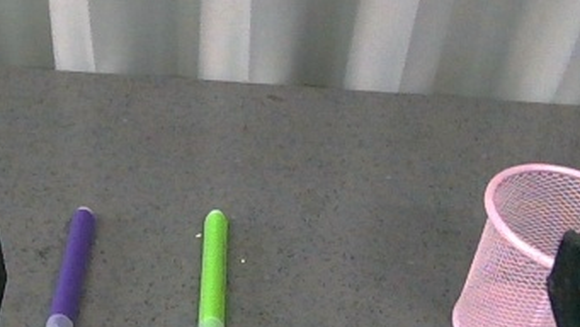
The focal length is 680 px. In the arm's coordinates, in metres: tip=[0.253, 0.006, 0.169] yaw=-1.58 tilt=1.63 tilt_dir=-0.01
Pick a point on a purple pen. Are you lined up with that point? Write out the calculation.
Purple pen: at (82, 225)
Going straight down, the gripper lands: below the picture
Gap right in the picture ≈ -0.091 m
Gap up in the picture ≈ 0.303 m
Picture right, in the arm's axes = (cos(yaw), sin(yaw)) = (cos(-1.58), sin(-1.58)) = (-0.009, -1.000)
Picture up, in the arm's axes = (-sin(yaw), cos(yaw)) = (1.000, -0.009)
Move = gap right · picture right + gap up · picture up = -0.091 · (-0.009, -1.000) + 0.303 · (1.000, -0.009) = (0.304, 0.088) m
Target = tip + move = (0.253, 0.006) + (0.304, 0.088) = (0.557, 0.094) m
Distance to move = √(0.304² + 0.088²) = 0.316 m
Lined up (within 0.02 m)? 0.316 ≥ 0.02, so no
